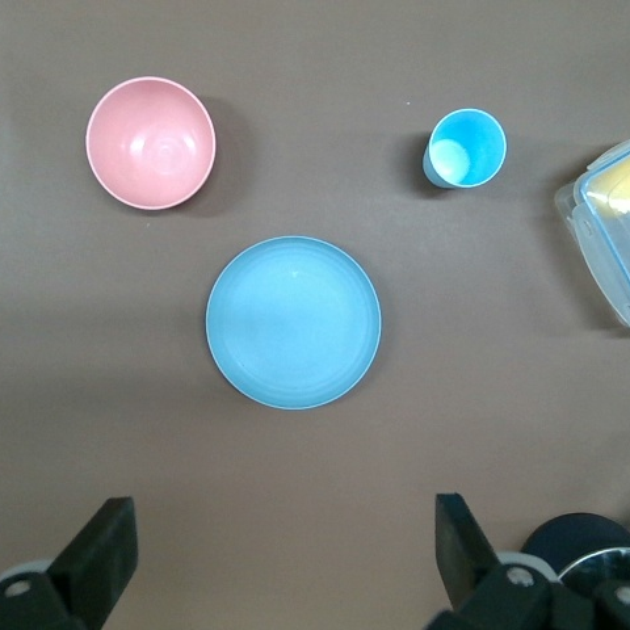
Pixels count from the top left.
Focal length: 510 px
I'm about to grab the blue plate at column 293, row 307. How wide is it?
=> about 0.200 metres
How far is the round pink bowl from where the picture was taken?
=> about 0.564 metres
